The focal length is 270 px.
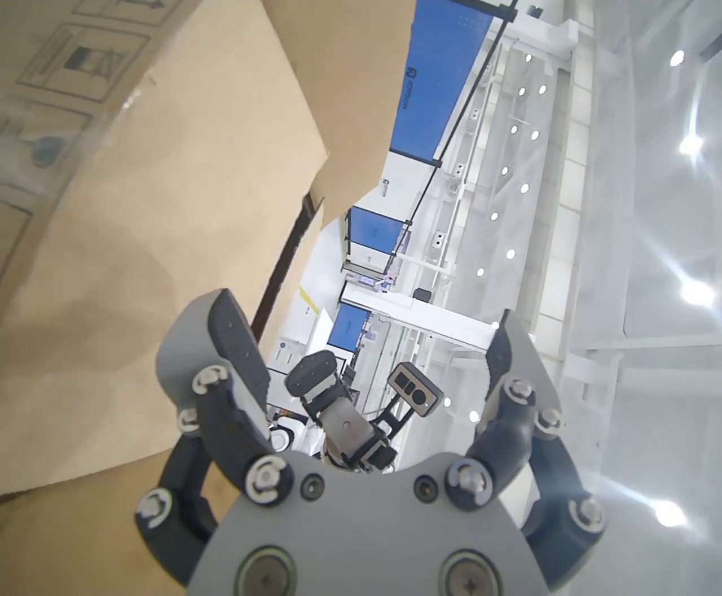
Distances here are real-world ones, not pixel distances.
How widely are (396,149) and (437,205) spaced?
3976 mm

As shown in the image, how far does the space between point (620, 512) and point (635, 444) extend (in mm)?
885

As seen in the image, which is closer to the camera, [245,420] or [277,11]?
[245,420]

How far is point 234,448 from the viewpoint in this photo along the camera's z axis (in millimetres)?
67

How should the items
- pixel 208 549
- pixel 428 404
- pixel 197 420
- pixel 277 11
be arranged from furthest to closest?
1. pixel 428 404
2. pixel 277 11
3. pixel 197 420
4. pixel 208 549

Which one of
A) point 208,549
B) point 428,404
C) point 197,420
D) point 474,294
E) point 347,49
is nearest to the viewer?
point 208,549

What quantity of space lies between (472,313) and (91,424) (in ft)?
21.57

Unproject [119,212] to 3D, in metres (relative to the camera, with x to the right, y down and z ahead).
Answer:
(-0.093, -0.032, 0.095)

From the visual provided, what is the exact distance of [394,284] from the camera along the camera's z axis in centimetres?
677.0

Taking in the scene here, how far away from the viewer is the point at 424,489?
0.06 m

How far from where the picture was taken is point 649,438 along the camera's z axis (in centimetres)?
299.7

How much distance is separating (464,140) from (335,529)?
7.90m

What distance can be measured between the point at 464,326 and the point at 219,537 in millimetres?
5932

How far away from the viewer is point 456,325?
5.66 m

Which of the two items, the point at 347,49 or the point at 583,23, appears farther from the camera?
the point at 583,23

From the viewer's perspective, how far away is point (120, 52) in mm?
85

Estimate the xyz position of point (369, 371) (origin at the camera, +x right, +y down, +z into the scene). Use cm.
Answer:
(3.2, 196.9, 720.0)

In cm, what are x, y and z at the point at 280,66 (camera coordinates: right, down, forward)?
(-5.1, -13.2, 14.8)

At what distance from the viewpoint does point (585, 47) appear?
4961 millimetres

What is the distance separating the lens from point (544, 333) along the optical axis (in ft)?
15.20

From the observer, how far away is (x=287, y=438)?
182.0 cm

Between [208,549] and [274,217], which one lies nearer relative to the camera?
[208,549]

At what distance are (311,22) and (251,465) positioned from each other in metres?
0.21
